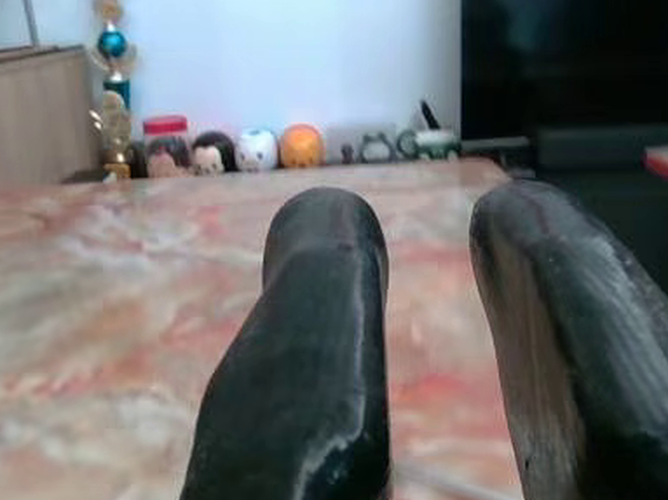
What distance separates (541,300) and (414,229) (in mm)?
669

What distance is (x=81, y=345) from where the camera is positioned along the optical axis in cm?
52.5

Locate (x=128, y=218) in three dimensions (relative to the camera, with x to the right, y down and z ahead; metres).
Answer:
(-0.245, -0.037, 0.837)

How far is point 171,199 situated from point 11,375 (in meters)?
0.447

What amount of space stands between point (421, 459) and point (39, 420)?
232 mm

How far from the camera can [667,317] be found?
68 millimetres

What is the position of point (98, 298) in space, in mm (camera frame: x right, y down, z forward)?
(-204, 42, 611)

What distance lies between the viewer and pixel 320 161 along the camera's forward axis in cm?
162.6

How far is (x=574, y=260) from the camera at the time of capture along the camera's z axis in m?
0.071

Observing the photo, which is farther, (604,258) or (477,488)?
(477,488)

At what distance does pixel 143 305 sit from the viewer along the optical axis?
1.928 feet

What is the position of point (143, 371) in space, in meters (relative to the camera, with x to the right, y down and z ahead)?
(-0.129, 0.083, 0.481)

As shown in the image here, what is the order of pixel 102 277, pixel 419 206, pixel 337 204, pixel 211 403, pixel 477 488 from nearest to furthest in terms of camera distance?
pixel 211 403 < pixel 337 204 < pixel 477 488 < pixel 102 277 < pixel 419 206

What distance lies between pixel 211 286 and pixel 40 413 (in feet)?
0.682

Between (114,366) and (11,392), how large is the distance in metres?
0.067

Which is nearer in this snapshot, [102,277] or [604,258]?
[604,258]

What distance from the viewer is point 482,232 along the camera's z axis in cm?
9.6

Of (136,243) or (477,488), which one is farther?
(136,243)

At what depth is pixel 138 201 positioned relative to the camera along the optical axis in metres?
0.909

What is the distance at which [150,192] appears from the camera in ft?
3.089

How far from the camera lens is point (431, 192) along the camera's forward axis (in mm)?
861

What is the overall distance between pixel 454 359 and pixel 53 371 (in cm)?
27.6

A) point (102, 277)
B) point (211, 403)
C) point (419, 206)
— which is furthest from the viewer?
point (419, 206)
